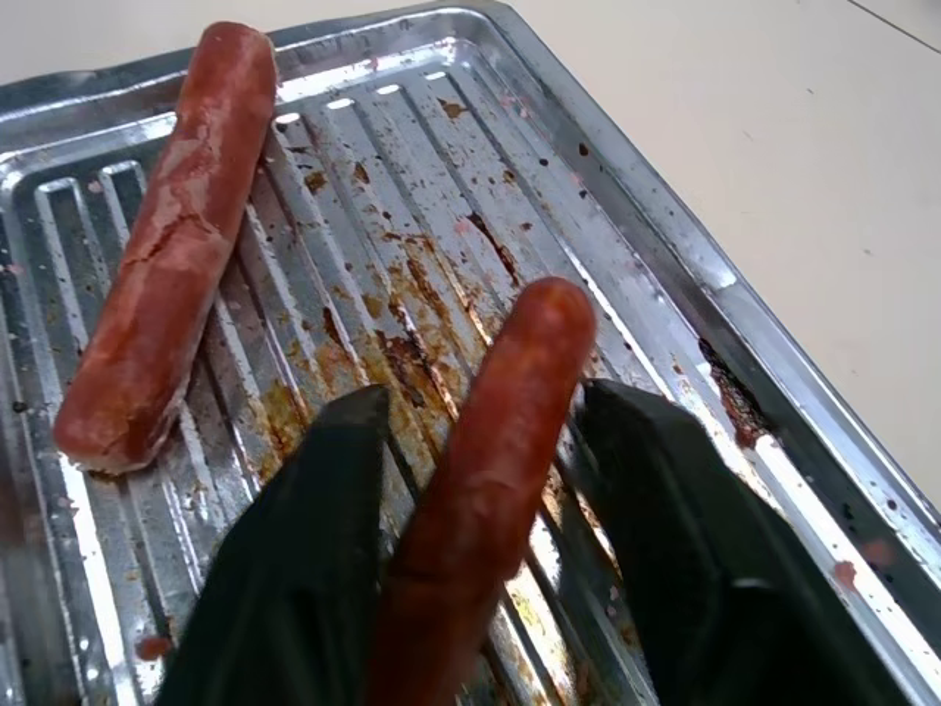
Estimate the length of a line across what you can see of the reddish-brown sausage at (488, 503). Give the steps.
Real size ≈ 1.6 cm
Endpoints: (432, 477), (531, 523)
Size in the image = √((531 − 432)² + (523 − 477)²) = 109 px
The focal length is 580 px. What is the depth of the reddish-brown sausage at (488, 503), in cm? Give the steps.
Distance = focal length × real size ÷ size in the image = 580 × 1.6 ÷ 109 = 8.5 cm
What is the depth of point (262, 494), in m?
0.070
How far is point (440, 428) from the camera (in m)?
0.099
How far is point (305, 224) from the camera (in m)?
0.115
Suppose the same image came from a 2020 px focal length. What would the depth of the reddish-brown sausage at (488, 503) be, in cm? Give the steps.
Distance = focal length × real size ÷ size in the image = 2020 × 1.6 ÷ 109 = 29.7 cm
